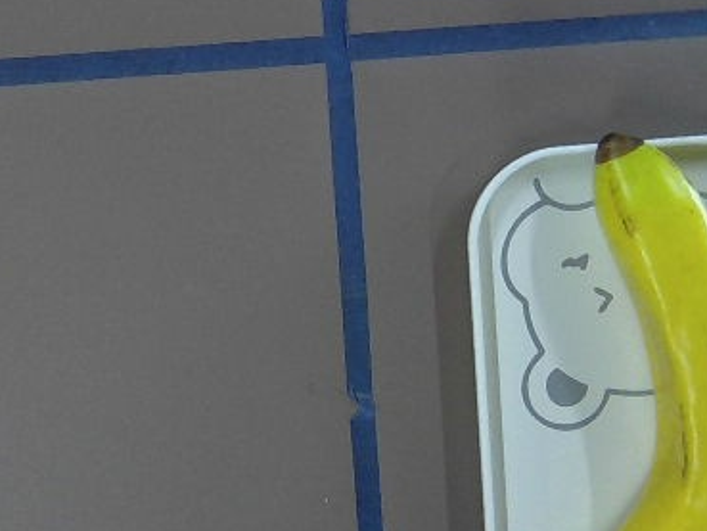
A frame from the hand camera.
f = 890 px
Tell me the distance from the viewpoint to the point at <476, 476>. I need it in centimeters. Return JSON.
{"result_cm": 35.7}
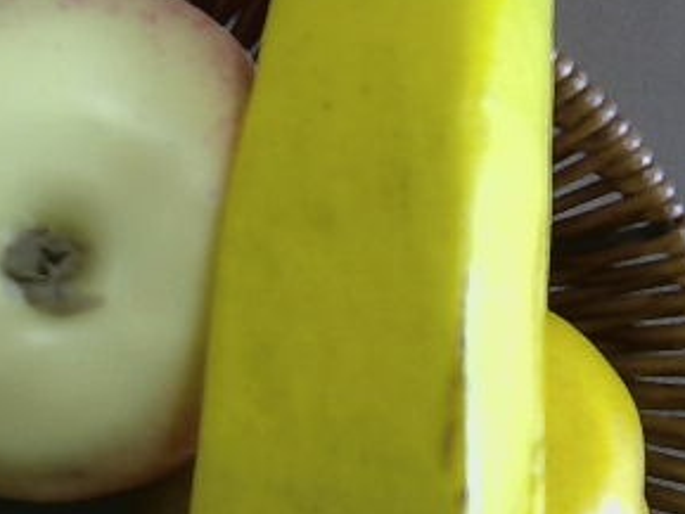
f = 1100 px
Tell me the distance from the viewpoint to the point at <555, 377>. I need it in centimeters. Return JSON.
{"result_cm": 16.4}
